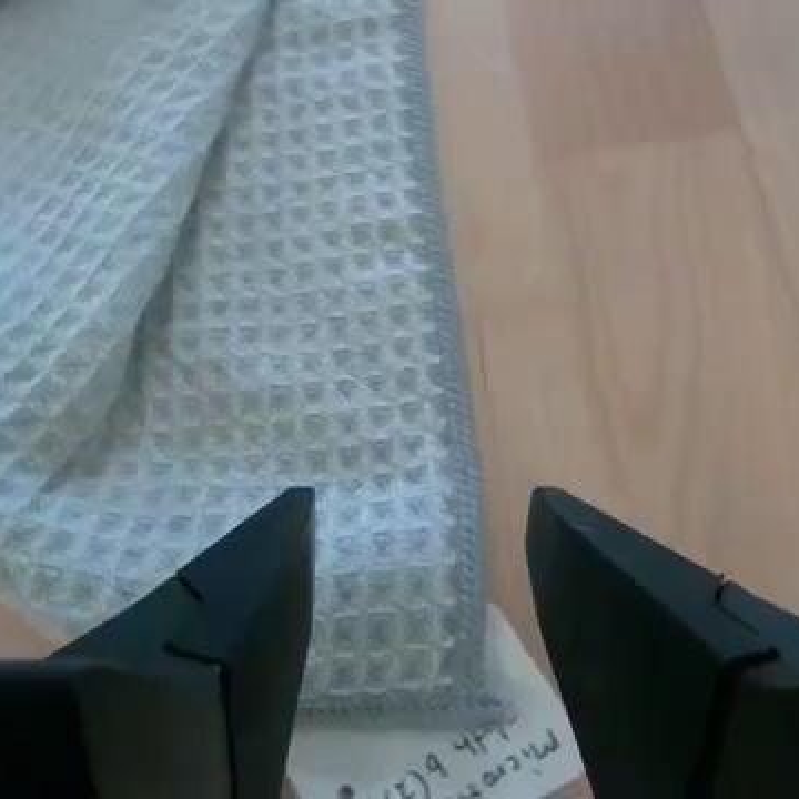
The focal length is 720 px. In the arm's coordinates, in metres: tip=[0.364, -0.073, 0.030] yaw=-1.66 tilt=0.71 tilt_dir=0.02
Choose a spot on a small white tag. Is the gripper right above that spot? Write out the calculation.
Small white tag: at (431, 744)
Going straight down, the gripper lands at: (425, 560)
Offset right in the picture ~ 0.000 m
Offset up in the picture ~ -0.033 m
Picture right, in the arm's axes = (cos(yaw), sin(yaw)) = (cos(-1.66), sin(-1.66)) = (-0.089, -0.996)
Picture up, in the arm's axes = (-sin(yaw), cos(yaw)) = (0.996, -0.089)
Move = offset right * picture right + offset up * picture up = 0.000 * (-0.089, -0.996) + (-0.033) * (0.996, -0.089) = (-0.033, 0.003) m
New position = tip + move = (0.364, -0.073) + (-0.033, 0.003) = (0.331, -0.070) m
Distance to move = sqrt((-0.033)**2 + 0.003**2) = 0.033 m
Lined up (within 0.02 m)? 0.033 >= 0.02, so no
